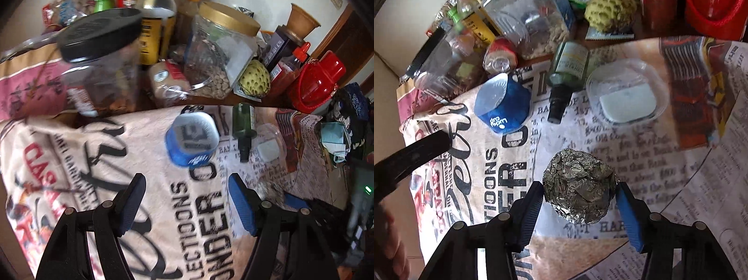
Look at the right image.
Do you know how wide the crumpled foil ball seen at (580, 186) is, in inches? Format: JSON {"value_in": 2.2}
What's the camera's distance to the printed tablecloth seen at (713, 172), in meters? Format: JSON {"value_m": 0.107}
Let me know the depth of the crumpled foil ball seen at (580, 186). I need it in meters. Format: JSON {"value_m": 0.106}
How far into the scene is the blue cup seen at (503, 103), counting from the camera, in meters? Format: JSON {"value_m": 0.152}
